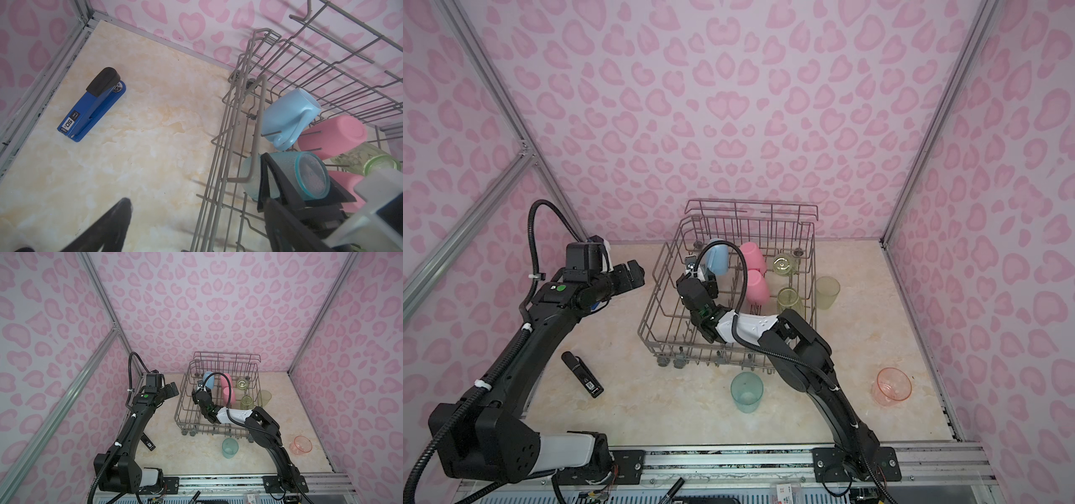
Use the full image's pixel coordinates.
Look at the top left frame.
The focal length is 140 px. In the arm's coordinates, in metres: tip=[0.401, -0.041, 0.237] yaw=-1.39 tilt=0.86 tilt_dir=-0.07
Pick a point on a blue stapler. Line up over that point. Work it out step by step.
Blue stapler: pixel (91, 107)
Going straight down, the gripper lands at: (164, 191)
Error right in the image ~ -0.151 m
Error up in the image ~ 0.143 m
Image right, in the arm's axes = (cos(yaw), sin(yaw)) = (cos(-1.39), sin(-1.39)) = (0.180, -0.984)
Image up, in the arm's axes = (-sin(yaw), cos(yaw)) = (0.984, 0.180)
Move = error right * image right + error up * image up = -0.151 * (0.180, -0.984) + 0.143 * (0.984, 0.180) = (0.114, 0.174) m
Target = tip + move = (0.401, -0.041) + (0.114, 0.174) = (0.515, 0.133) m
Length of the move = sqrt(0.114**2 + 0.174**2) = 0.208 m
Already lined up (within 0.02 m)? 0.208 >= 0.02, so no
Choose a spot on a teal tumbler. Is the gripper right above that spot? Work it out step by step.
Teal tumbler: pixel (286, 166)
Going straight down, the gripper lands at: (164, 191)
Error right in the image ~ 0.155 m
Error up in the image ~ 0.034 m
Image right, in the arm's axes = (cos(yaw), sin(yaw)) = (cos(-1.39), sin(-1.39)) = (0.180, -0.984)
Image up, in the arm's axes = (-sin(yaw), cos(yaw)) = (0.984, 0.180)
Move = error right * image right + error up * image up = 0.155 * (0.180, -0.984) + 0.034 * (0.984, 0.180) = (0.061, -0.146) m
Target = tip + move = (0.401, -0.041) + (0.061, -0.146) = (0.462, -0.187) m
Length of the move = sqrt(0.061**2 + (-0.146)**2) = 0.158 m
Lined up (within 0.02 m)? 0.158 >= 0.02, so no
